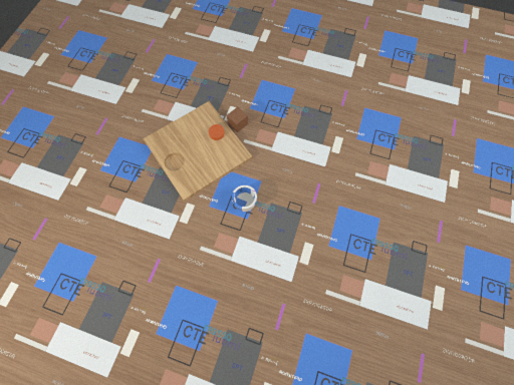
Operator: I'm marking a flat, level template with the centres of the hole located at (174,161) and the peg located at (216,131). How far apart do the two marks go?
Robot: 9.0 cm.
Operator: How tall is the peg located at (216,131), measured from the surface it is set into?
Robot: 0.9 cm.
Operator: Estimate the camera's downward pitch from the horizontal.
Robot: 69°.
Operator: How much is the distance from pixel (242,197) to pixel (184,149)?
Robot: 13.3 cm.
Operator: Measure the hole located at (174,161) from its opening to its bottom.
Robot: 0.8 cm.
